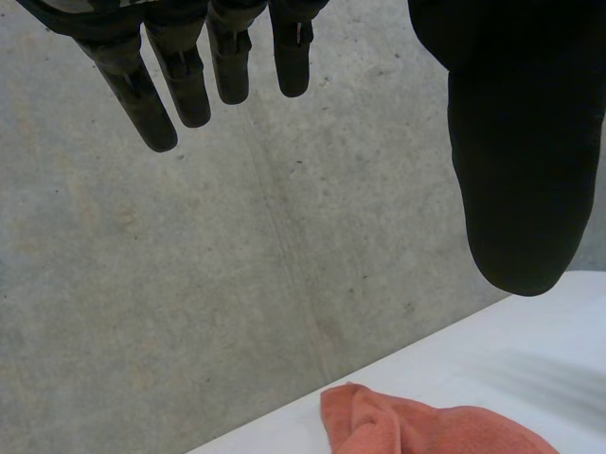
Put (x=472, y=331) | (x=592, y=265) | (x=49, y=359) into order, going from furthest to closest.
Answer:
(x=592, y=265) → (x=472, y=331) → (x=49, y=359)

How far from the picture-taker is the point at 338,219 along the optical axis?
0.742 m

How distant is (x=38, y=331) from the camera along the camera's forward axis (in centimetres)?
57.7

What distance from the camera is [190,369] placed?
64.1 cm

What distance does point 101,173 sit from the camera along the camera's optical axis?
24.29 inches

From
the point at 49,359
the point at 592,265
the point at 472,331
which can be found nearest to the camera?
the point at 49,359

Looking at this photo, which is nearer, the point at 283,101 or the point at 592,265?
the point at 283,101

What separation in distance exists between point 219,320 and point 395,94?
588 mm

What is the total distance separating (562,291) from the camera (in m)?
0.775

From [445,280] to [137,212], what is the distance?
63.5cm

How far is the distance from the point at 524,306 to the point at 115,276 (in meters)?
0.796

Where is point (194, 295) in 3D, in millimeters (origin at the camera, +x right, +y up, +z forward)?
(-191, -115, 650)

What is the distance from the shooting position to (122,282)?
2.023 feet

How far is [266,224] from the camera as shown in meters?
0.697

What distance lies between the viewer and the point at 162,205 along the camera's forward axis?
2.108 ft

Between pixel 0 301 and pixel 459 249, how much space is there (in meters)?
0.856

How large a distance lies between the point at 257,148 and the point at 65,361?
0.480 m

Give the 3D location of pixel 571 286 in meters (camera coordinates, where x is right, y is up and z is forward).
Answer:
(0.575, -0.121, 0.791)

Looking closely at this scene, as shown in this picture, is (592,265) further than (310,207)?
Yes

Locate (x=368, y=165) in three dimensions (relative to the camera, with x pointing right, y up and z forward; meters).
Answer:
(0.134, 0.133, 0.770)

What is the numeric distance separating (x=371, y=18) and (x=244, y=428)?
853mm

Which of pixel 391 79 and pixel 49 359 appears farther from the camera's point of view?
pixel 391 79

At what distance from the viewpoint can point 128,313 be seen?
61.6cm
